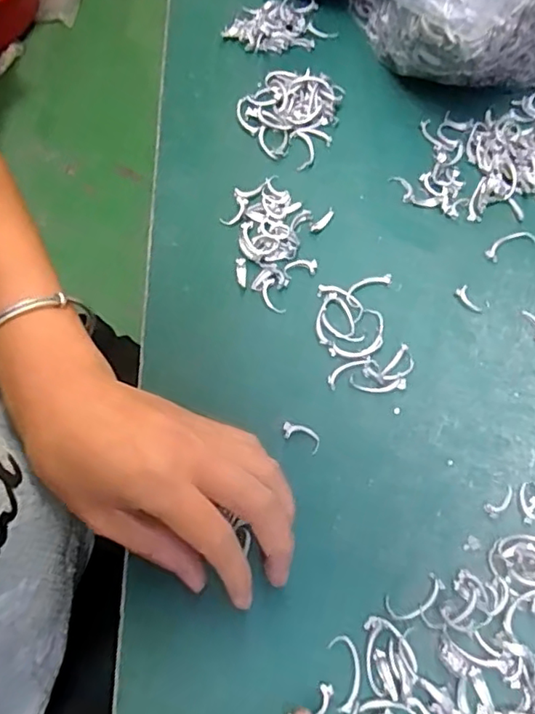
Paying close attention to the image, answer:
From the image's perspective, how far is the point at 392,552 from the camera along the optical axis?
30.7 centimetres

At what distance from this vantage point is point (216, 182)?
15.01 inches

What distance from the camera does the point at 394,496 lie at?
317mm

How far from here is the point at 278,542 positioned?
10.67 inches

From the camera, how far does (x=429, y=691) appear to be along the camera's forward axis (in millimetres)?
284

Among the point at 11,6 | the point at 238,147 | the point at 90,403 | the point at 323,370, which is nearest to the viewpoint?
the point at 90,403

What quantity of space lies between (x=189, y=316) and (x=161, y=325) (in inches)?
0.68

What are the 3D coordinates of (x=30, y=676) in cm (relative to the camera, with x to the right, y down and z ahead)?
(-12.1, 16.1, 32.3)

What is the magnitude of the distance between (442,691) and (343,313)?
0.193 metres

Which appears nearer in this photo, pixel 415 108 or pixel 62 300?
pixel 62 300

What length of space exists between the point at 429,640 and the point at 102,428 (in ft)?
0.605

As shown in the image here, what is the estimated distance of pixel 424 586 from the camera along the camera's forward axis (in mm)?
300

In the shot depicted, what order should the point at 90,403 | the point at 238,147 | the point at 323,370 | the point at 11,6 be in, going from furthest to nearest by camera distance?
the point at 11,6, the point at 238,147, the point at 323,370, the point at 90,403

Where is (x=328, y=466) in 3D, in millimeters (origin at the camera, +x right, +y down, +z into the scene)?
(34, 57, 322)

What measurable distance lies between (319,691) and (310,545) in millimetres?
62

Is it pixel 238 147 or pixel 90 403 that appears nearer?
pixel 90 403

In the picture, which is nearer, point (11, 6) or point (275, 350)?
point (275, 350)

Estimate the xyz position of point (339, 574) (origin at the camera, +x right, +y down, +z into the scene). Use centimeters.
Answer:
(3.7, 10.7, 30.5)

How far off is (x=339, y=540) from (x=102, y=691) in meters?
0.181

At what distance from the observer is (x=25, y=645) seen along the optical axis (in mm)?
304

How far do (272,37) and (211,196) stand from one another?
0.146m

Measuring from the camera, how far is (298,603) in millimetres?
301

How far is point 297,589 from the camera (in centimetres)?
30.3
